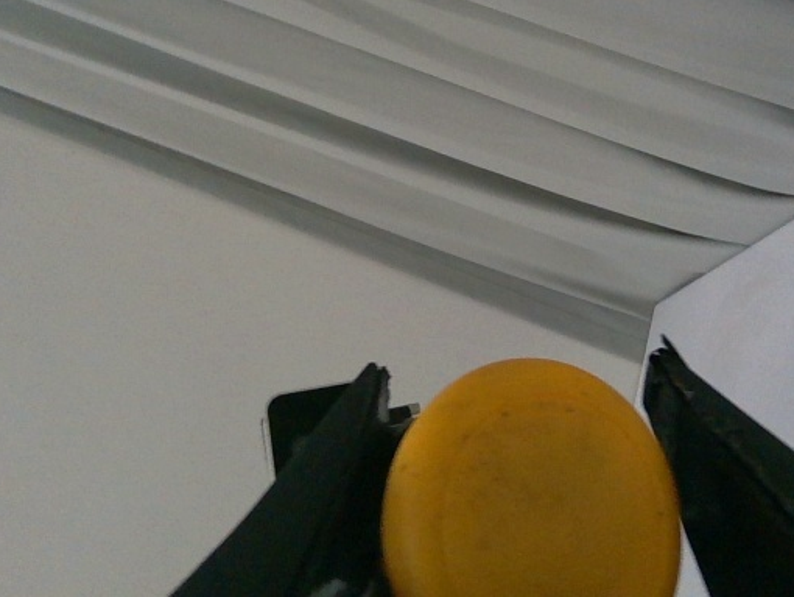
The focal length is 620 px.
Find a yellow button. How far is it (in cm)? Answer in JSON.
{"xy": [531, 488], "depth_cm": 7.1}
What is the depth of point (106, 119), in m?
0.864
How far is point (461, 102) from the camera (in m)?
0.592
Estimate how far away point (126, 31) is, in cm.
64.3
